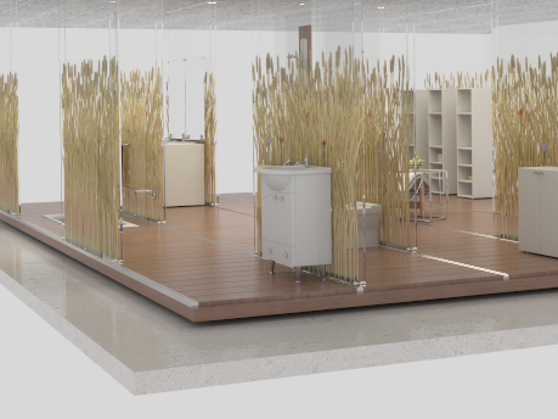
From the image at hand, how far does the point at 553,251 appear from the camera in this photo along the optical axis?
9058 millimetres

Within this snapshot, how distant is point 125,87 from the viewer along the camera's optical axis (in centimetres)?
1264

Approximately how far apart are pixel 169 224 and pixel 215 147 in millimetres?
2150

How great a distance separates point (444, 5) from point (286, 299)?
10262 mm

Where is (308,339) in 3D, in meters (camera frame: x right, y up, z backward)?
(0.18, -0.81, -6.87)

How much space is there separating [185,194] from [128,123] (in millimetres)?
1545

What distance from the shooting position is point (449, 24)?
15.3 meters

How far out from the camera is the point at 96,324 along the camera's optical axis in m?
7.36

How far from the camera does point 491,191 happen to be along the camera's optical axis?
14529 mm

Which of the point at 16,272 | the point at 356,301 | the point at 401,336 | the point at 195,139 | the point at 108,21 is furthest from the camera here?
the point at 195,139

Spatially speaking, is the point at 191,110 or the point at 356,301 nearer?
the point at 356,301

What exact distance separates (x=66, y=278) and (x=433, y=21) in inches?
324

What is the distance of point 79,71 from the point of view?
9.61 meters

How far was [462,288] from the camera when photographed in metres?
8.05

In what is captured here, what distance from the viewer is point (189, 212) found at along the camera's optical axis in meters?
13.1

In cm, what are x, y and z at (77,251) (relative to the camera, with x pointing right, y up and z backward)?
(-188, -39, -1004)

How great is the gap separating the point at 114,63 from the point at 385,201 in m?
2.74

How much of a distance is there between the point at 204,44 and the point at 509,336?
24.9 ft

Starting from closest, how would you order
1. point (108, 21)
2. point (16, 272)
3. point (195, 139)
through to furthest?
point (108, 21), point (16, 272), point (195, 139)

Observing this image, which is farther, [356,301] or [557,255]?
[557,255]

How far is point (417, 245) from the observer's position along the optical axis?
32.7 ft

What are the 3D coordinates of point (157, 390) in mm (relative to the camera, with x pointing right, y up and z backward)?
(-685, -1009, -6138)

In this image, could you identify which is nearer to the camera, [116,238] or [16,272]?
[116,238]
